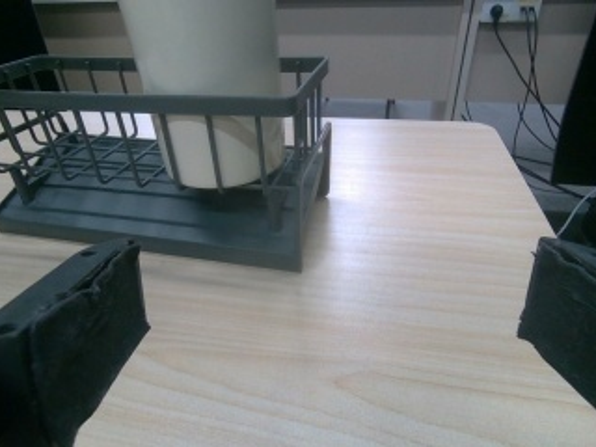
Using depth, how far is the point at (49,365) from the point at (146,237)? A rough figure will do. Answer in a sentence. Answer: Taking depth into account, the point at (49,365) and the point at (146,237) are 21 centimetres apart.
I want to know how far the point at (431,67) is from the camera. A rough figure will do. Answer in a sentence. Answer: The point at (431,67) appears at a camera distance of 147 centimetres.
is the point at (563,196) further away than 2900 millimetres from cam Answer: Nope
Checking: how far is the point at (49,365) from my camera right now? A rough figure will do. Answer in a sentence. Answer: From the lens, the point at (49,365) is about 6 centimetres away.
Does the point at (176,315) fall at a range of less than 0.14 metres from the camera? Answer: Nope
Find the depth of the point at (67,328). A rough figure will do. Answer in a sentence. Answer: The point at (67,328) has a depth from the camera of 7 centimetres.
